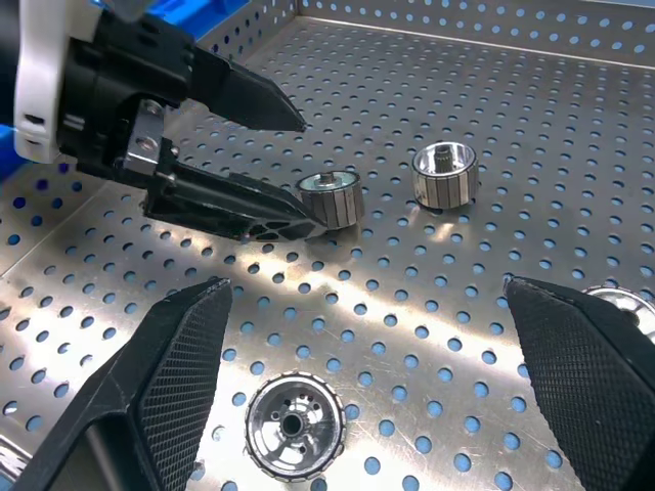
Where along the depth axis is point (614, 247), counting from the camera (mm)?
220 mm
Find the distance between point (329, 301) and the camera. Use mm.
210 mm
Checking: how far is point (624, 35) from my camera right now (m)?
0.319 m
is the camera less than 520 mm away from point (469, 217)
yes
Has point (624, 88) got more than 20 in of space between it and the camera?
no
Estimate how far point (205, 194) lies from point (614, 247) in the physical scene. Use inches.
8.6 in
